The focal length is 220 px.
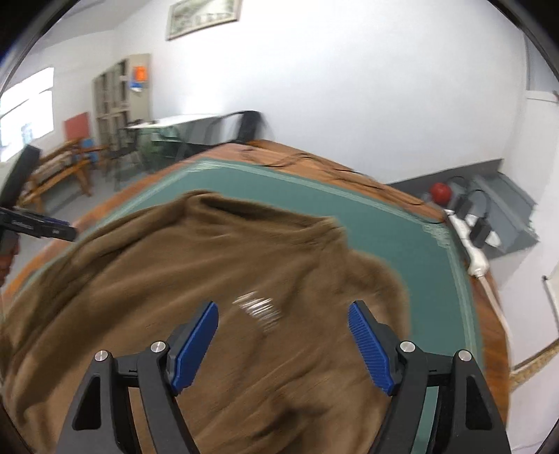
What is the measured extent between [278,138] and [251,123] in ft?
1.01

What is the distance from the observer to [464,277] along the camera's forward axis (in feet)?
1.03

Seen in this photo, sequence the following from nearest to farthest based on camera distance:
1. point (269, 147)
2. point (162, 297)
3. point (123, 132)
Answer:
point (162, 297) → point (269, 147) → point (123, 132)

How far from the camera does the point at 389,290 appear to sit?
0.23 meters

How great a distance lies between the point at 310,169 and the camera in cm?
59.9

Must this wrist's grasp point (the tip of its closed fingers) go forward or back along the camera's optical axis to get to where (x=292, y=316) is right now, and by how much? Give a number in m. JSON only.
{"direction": "forward", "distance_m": 0.092}

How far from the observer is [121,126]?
2.25 meters

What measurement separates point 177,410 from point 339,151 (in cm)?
203.3

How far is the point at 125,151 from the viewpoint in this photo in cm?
191.1

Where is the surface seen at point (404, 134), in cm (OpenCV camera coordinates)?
(102.8, -92.2, 143.9)

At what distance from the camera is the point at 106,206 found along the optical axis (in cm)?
38.7

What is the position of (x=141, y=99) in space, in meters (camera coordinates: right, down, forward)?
(-2.047, -2.075, 2.063)

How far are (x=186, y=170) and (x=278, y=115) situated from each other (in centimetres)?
165.3

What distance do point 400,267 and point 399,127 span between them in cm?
169.0

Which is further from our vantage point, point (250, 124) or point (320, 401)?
point (250, 124)

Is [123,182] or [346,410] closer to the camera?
[346,410]

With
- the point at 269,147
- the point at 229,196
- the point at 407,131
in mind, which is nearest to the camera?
the point at 229,196

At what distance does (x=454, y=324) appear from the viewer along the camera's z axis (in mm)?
234

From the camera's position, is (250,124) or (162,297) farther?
(250,124)

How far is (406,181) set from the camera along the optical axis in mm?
1660

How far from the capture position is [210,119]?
2047 mm

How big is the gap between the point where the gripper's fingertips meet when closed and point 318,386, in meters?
0.10

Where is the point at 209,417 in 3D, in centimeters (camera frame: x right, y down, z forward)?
(-6.3, 14.9, 13.1)

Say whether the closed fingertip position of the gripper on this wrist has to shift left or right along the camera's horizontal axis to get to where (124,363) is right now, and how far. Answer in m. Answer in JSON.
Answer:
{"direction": "left", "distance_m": 0.064}

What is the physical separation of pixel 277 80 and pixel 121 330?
7.074 feet

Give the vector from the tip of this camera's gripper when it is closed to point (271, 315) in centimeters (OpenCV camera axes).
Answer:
(-1.3, 4.0, 9.1)

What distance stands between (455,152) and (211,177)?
1953mm
